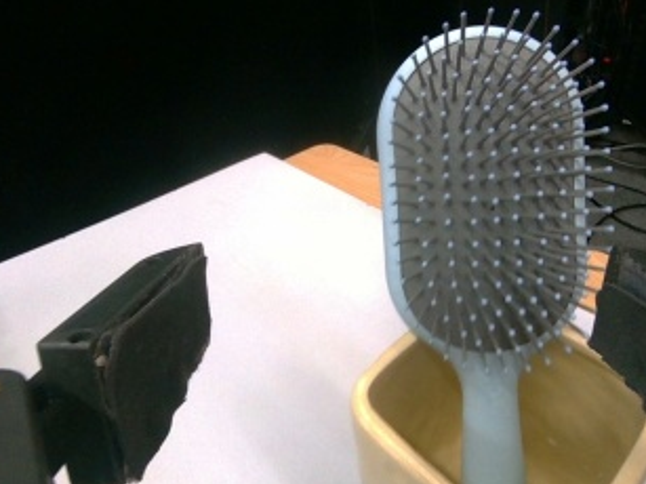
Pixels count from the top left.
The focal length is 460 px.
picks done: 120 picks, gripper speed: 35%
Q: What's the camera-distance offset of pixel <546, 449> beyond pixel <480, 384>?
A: 0.040 m
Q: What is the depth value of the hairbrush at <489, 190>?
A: 0.141 m
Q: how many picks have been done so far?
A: 120 picks have been done so far.
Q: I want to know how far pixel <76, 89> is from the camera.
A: 0.718 m
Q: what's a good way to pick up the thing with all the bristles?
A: grip it by the handle and lift straight up
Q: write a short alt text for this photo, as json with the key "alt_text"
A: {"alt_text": "a pale blue hairbrush standing in a yellow container by a white tabletop, with dark gripper fingers at the edges"}
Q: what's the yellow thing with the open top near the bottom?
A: it's a container, open at the top and holding something upright.
